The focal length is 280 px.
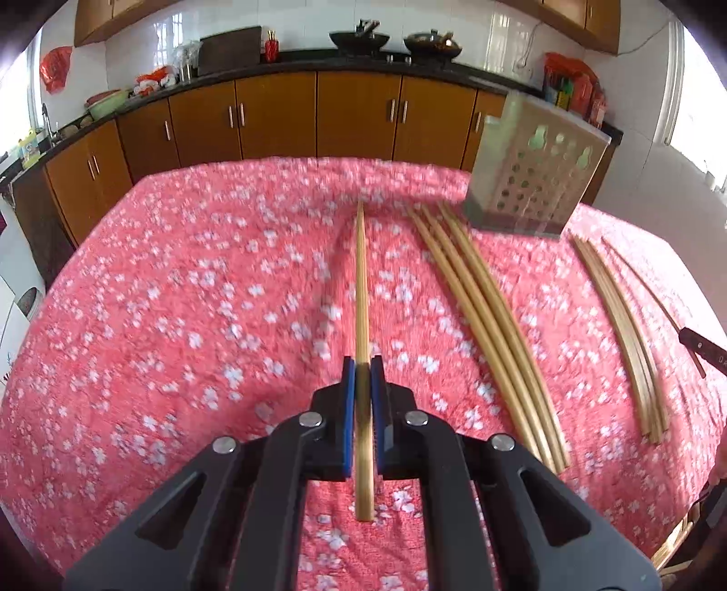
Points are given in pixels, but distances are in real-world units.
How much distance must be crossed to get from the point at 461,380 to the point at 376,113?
1.307 metres

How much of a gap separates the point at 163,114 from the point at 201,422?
155.8 cm

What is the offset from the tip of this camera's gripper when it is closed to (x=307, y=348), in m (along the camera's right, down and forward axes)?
(-0.032, -0.005, 0.029)

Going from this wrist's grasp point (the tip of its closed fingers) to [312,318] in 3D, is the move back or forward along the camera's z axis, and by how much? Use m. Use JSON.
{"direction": "forward", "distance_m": 0.043}

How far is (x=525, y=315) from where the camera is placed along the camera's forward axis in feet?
0.618

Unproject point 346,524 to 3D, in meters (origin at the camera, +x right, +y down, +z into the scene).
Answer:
(-0.007, 0.104, 0.096)

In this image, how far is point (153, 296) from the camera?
173 mm

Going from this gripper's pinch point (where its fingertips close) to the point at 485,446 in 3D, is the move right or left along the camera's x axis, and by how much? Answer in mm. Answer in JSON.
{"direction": "right", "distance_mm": 36}

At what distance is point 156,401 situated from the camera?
12.3 cm

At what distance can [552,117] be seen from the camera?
6.23 inches

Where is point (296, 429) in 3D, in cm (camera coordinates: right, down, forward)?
(-1.9, 3.8, 7.2)

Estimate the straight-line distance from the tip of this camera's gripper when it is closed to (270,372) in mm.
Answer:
54

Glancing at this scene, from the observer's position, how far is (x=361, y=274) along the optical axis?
6.63 inches

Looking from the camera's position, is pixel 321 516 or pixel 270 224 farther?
pixel 270 224

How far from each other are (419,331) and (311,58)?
1729mm

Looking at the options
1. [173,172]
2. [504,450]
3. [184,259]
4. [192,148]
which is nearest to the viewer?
[504,450]

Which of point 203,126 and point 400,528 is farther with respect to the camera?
point 203,126

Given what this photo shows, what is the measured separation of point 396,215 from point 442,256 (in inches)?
2.85

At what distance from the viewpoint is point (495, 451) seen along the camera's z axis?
0.062 metres

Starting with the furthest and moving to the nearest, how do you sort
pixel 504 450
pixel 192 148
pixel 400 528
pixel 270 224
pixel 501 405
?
pixel 192 148
pixel 270 224
pixel 501 405
pixel 400 528
pixel 504 450

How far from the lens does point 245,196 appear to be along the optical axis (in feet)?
0.896

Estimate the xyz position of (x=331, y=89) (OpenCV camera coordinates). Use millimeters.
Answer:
(-136, -923, 992)

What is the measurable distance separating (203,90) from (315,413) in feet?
4.835

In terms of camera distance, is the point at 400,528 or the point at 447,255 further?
the point at 447,255

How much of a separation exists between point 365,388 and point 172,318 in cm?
14.4

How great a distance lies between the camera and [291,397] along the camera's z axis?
0.138 m

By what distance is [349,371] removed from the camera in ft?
0.354
